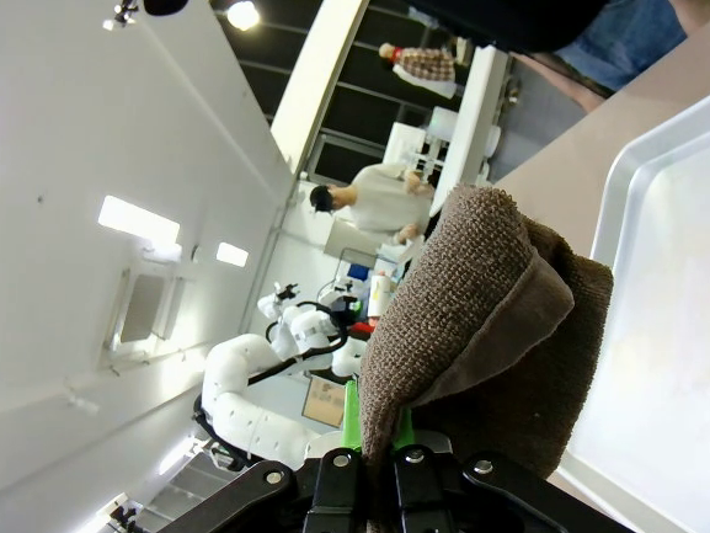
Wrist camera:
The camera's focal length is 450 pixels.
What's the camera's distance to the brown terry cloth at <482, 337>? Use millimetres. 112 mm
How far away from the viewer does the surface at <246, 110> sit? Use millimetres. 3917 mm
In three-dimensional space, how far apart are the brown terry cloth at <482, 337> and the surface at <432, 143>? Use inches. 202.4 in
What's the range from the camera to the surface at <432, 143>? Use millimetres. 4977 mm
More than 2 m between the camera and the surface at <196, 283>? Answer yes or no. Yes
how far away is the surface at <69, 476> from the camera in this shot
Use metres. 2.355 m
